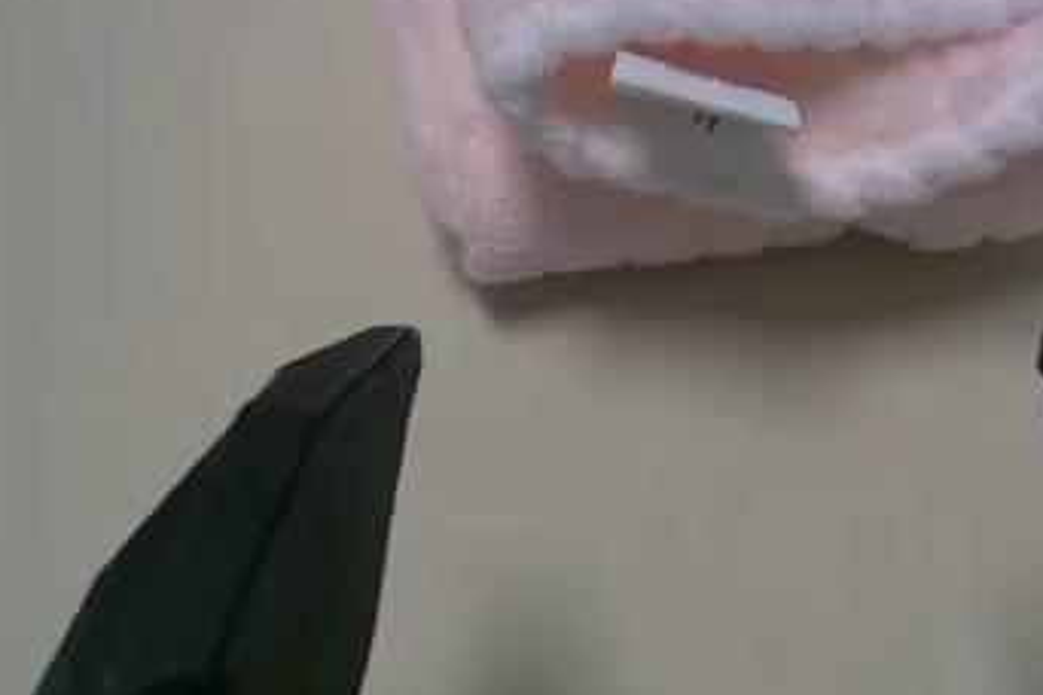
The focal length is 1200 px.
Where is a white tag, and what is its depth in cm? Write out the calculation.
Location: (638, 74)
Edge pixels: (614, 70), (799, 123)
Apparent span = sqrt((799 - 614)**2 + (123 - 70)**2) = 192 px
True span ~ 2.6 cm
Depth = focal length * true span / apparent span = 1200 * 2.6 / 192 = 16.2 cm
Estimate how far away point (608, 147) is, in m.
0.168
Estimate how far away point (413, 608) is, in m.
0.161
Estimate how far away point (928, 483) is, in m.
0.178
